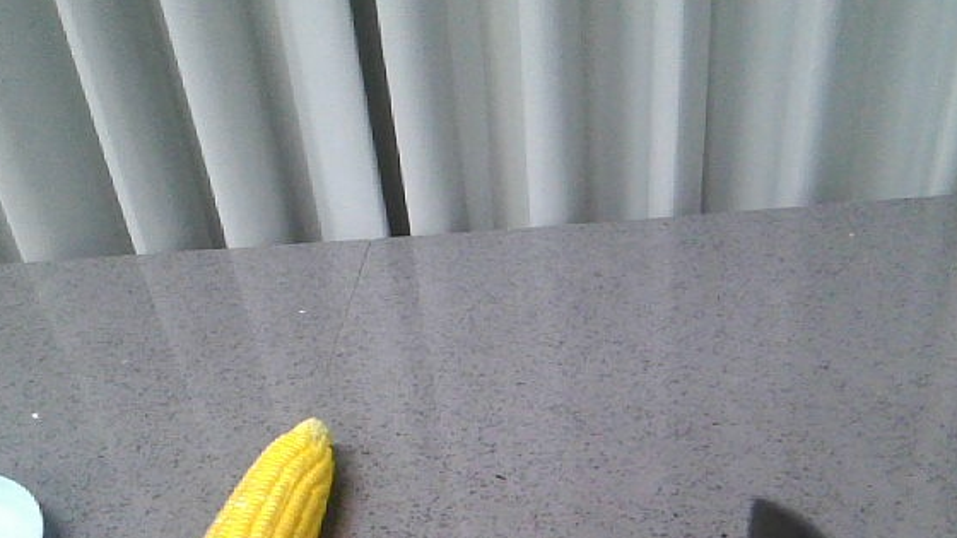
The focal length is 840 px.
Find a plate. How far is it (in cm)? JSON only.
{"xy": [0, 513], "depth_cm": 46.3}
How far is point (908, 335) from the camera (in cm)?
57.2
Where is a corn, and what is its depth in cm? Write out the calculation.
Position in the image: (274, 509)
Edges: (227, 499), (318, 533)
Span in pixels = sqrt((318 - 227)^2 + (533 - 499)^2) = 97 px
Actual span ≈ 4.7 cm
Depth = focal length * actual span / span in pixels = 840 * 4.7 / 97 = 40.7 cm
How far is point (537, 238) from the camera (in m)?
0.763
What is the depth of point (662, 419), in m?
0.513
